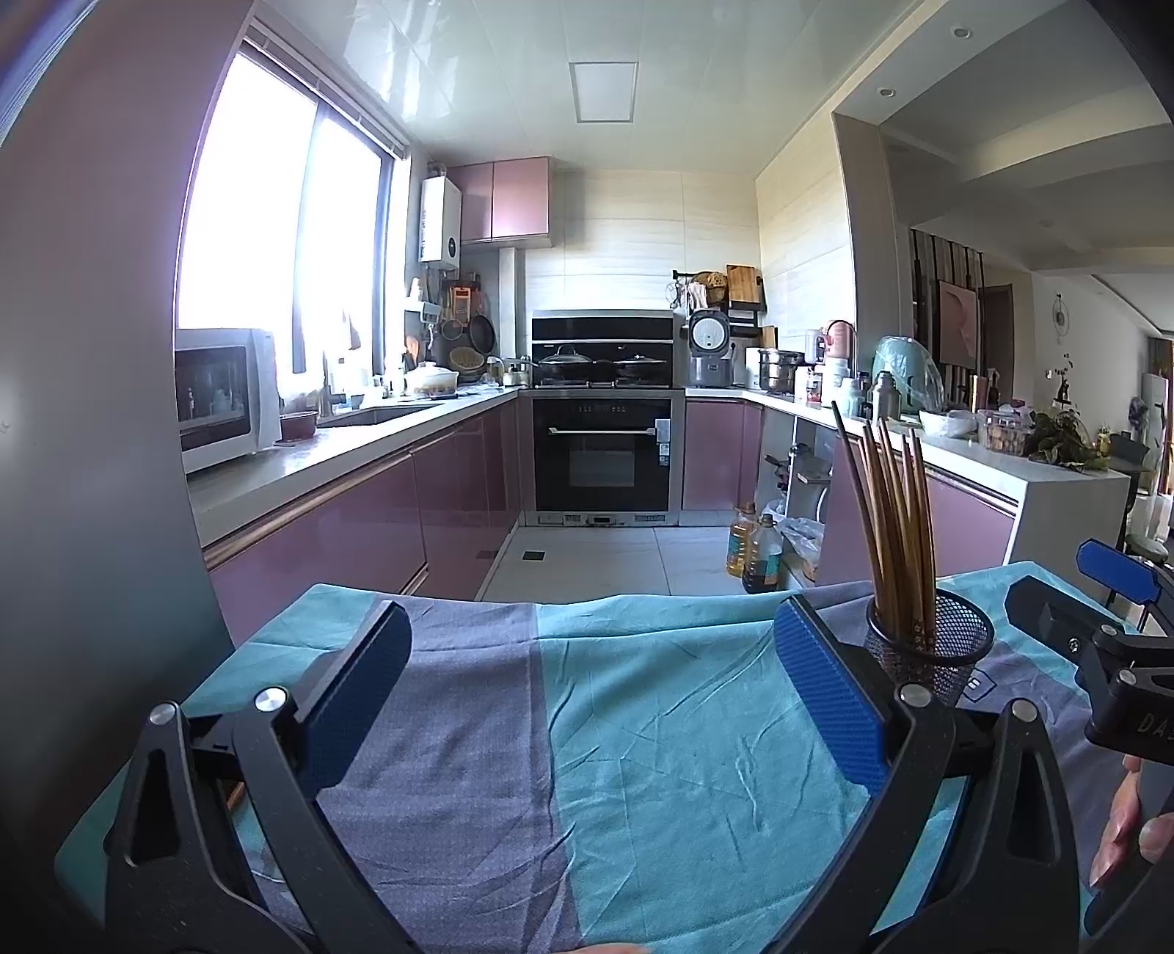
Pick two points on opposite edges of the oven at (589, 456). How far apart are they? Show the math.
Physical span ≈ 78.8 cm
Opposite edges: (532, 456), (681, 456)
Span in the image = 681 - 532 = 149 px
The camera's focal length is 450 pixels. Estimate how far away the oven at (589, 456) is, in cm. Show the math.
Depth = focal length * physical span / span in the image = 450 * 78.8 / 149 = 238.0 cm
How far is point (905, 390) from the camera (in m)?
1.381
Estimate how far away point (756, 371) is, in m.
2.180
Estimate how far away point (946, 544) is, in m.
0.743
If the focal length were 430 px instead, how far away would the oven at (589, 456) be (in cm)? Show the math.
Depth = focal length * physical span / span in the image = 430 * 78.8 / 149 = 227.4 cm
